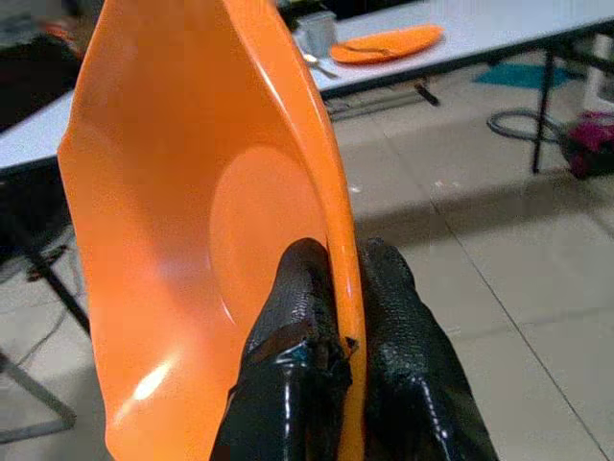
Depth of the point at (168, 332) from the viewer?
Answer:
The camera sees the point at (168, 332) at a depth of 18.9 centimetres.
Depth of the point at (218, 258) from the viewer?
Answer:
The camera sees the point at (218, 258) at a depth of 18.0 centimetres.
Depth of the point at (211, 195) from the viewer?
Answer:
The camera sees the point at (211, 195) at a depth of 17.0 centimetres.
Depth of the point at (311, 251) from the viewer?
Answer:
The camera sees the point at (311, 251) at a depth of 8.0 centimetres.
